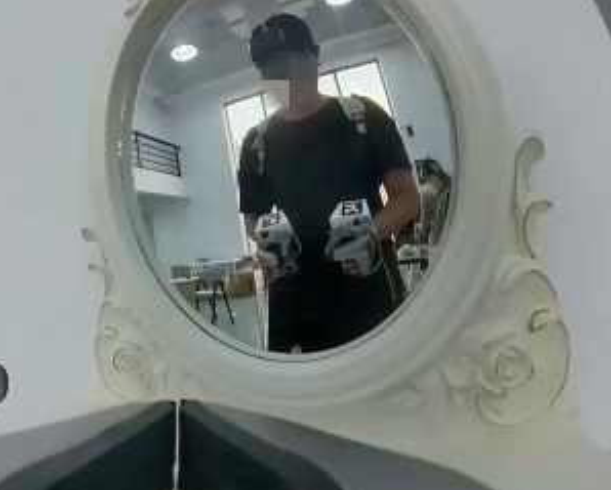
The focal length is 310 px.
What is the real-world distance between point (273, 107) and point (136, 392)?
47.2 centimetres

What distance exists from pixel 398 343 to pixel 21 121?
0.777 metres

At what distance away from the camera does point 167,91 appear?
1.324ft

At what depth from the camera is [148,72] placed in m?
0.403

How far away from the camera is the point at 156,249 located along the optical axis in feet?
1.391

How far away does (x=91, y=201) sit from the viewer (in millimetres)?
406

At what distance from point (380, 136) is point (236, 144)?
0.178 m

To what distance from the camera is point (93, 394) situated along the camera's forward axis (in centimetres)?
43.9

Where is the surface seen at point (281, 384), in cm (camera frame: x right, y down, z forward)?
(-2.2, 17.1, 37.0)

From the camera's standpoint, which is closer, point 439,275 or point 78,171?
point 439,275

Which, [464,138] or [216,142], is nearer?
[464,138]

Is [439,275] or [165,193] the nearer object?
[439,275]

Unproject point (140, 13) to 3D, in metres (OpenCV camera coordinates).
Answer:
(-0.215, -0.356, 0.356)

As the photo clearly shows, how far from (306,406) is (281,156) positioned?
31.0cm

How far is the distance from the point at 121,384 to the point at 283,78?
1.699 feet

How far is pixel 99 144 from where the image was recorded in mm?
390

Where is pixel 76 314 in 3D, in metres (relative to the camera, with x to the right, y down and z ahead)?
(-0.394, 0.128, 0.436)

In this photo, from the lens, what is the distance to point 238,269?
1.343 feet

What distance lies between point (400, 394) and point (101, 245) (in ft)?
1.508

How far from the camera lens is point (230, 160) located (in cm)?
39.9

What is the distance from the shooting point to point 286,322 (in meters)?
0.404
